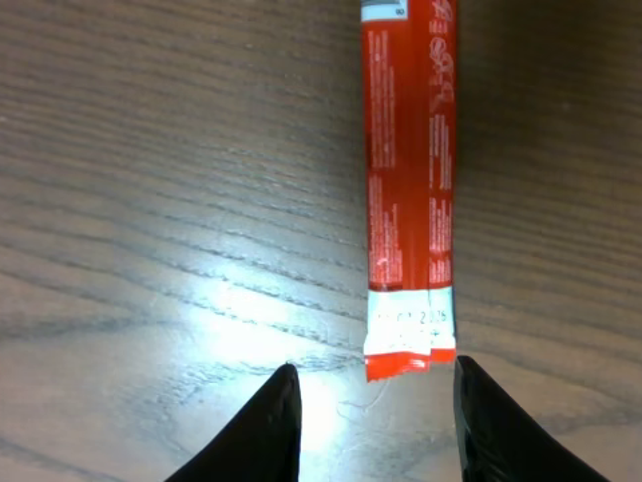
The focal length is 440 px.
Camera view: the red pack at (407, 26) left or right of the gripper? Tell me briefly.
Right, no doubt.

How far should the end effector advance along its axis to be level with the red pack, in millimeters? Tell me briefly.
Something like 70 mm.

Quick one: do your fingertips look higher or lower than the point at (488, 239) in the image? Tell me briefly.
In the image, the fingertips appear lower than the point at (488, 239).

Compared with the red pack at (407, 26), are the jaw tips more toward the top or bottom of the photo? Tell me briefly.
The jaw tips are nearer the bottom of the photo than the red pack at (407, 26).

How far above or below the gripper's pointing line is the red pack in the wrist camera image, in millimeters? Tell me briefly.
I'd say 75 mm up.

